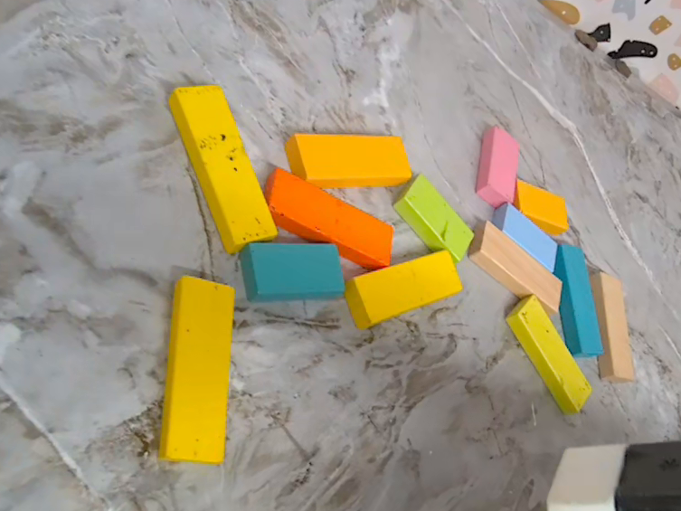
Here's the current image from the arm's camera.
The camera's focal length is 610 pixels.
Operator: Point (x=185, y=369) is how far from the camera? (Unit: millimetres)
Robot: It's about 307 millimetres away.
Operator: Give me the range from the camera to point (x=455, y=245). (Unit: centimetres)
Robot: It's about 44.5 centimetres away.
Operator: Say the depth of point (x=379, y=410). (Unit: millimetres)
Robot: Maybe 379 millimetres.
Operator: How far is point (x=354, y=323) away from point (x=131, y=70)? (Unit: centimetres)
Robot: I'd say 19.0 centimetres.
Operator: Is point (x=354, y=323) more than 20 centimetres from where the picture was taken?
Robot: yep
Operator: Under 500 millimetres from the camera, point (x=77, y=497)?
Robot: yep
